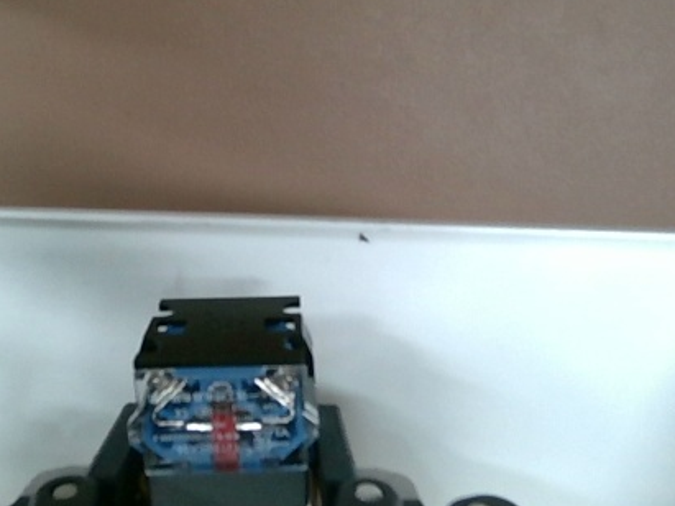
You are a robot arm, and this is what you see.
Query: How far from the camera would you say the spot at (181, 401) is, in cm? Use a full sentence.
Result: The spot at (181, 401) sits 12.6 centimetres from the camera.
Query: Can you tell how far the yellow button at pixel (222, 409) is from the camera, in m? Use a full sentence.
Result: Seen from the camera, the yellow button at pixel (222, 409) lies at a depth of 0.126 metres.
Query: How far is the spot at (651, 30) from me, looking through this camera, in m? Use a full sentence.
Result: Looking through the camera, the spot at (651, 30) is about 0.354 metres away.
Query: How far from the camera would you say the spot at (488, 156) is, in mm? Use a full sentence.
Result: From the lens, the spot at (488, 156) is about 370 millimetres away.
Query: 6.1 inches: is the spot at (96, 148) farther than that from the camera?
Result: yep
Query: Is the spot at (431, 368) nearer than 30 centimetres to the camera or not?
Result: yep
